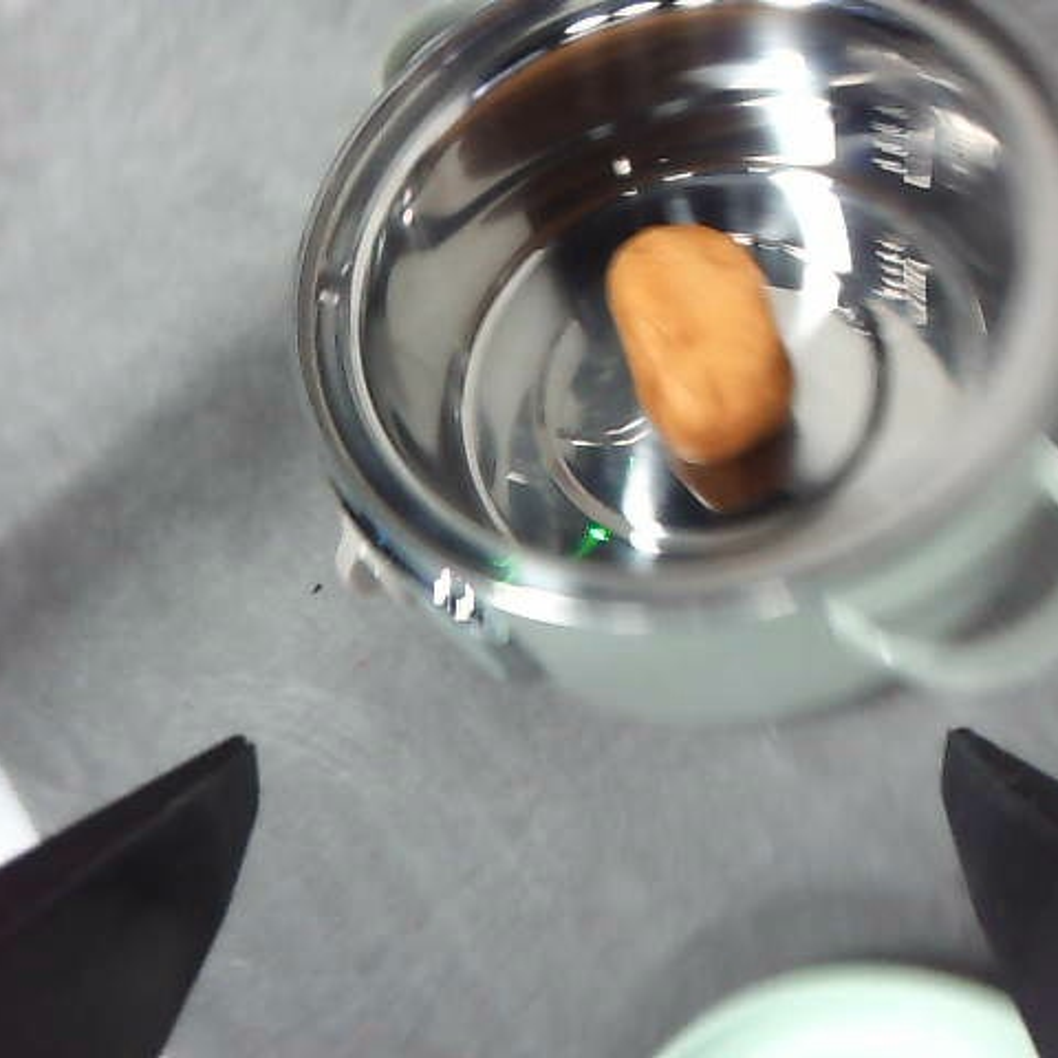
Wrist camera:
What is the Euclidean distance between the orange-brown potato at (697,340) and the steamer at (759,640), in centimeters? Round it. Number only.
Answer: 11
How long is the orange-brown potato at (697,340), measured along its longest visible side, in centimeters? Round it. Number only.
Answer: 8
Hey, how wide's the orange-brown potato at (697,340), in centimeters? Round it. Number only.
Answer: 5
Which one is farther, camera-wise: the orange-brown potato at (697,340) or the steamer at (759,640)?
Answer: orange-brown potato
